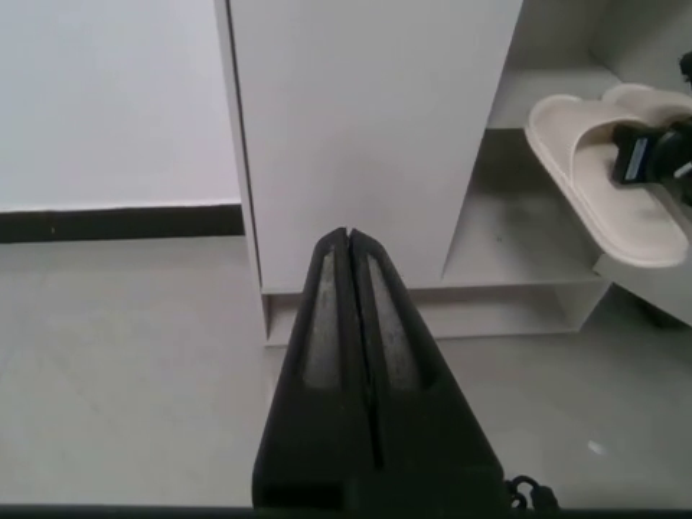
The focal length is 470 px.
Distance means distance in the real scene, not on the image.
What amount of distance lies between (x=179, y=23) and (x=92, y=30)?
0.116 m

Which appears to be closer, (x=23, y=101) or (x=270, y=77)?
(x=270, y=77)

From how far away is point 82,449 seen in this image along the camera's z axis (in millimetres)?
582

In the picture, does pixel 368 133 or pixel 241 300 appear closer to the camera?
pixel 368 133

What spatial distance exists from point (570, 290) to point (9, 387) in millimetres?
864

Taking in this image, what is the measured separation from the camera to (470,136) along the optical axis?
1.567ft

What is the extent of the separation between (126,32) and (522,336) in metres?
0.737

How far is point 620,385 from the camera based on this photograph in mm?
730

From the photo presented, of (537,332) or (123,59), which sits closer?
(123,59)

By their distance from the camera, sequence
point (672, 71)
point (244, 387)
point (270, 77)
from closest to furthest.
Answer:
point (270, 77), point (672, 71), point (244, 387)

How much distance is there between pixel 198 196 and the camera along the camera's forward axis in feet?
2.572

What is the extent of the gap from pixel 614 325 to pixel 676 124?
0.509 meters

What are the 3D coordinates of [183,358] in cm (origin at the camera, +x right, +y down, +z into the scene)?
(-24.7, 14.9, 68.4)

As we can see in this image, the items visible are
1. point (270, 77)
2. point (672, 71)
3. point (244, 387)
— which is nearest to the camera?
point (270, 77)

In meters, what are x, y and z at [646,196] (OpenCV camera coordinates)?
(0.248, -0.052, 0.404)

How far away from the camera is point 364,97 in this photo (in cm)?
43.2

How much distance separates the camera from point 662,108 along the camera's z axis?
0.420m

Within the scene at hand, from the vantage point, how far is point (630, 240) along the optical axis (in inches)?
14.87

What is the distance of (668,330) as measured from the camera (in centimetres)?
80.2

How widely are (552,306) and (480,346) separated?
14.8 cm

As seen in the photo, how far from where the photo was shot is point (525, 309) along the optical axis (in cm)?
78.8

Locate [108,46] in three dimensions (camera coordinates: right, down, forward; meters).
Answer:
(-0.323, -0.289, 0.607)

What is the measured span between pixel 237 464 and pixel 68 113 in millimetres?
561
